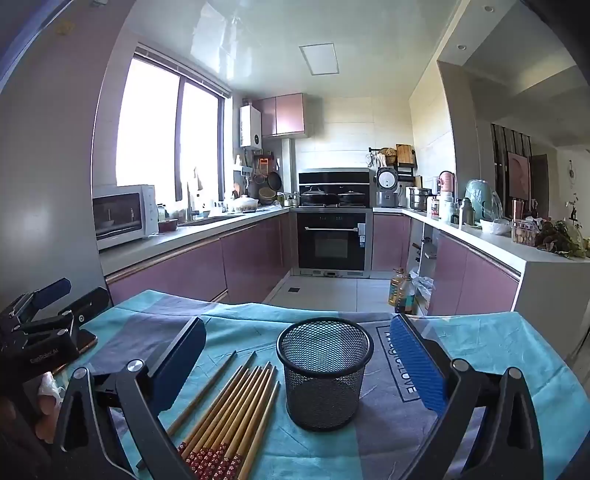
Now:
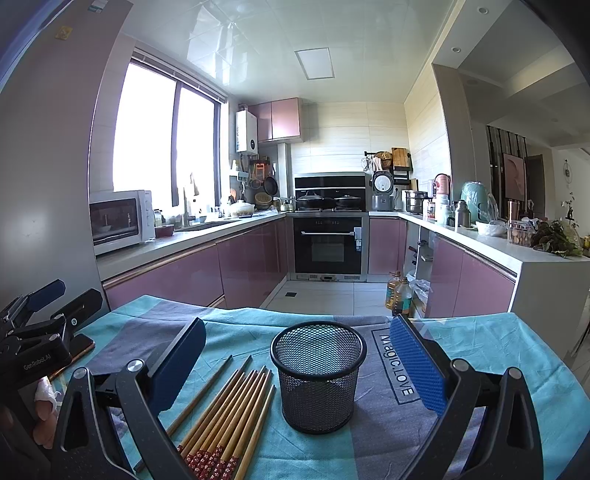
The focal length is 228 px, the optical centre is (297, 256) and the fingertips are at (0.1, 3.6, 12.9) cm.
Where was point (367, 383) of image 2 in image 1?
[372, 380]
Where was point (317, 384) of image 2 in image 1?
[323, 382]
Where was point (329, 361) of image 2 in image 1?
[335, 358]
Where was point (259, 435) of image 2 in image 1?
[263, 432]
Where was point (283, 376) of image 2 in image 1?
[288, 373]
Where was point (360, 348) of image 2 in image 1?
[367, 345]
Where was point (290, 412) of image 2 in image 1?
[294, 409]
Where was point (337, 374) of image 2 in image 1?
[344, 372]
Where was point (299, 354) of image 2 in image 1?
[305, 350]
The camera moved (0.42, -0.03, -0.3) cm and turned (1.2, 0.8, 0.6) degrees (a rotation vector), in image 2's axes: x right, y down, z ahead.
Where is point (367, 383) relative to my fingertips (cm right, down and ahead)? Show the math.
In image 1: (372, 380)
Lens distortion: too large to triangulate
Depth by eye ≈ 24.9 cm
Right of the camera ≈ 9.0 cm
Down from the camera ≈ 16.4 cm
From the fingertips = (right, down, depth) − fingertips = (9.0, 16.4, 24.9) − (0.1, 3.6, 12.9) = (8.9, 12.8, 12.0) cm
Between the fingers? no
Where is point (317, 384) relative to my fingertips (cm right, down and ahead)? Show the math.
In image 1: (323, 382)
Lens distortion: too large to triangulate
Depth by eye ≈ 16.2 cm
Right of the camera ≈ 1.6 cm
Down from the camera ≈ 10.4 cm
From the fingertips = (right, down, depth) − fingertips = (1.6, 10.4, 16.2) − (0.1, 3.6, 12.9) = (1.5, 6.8, 3.3) cm
Between the fingers? no
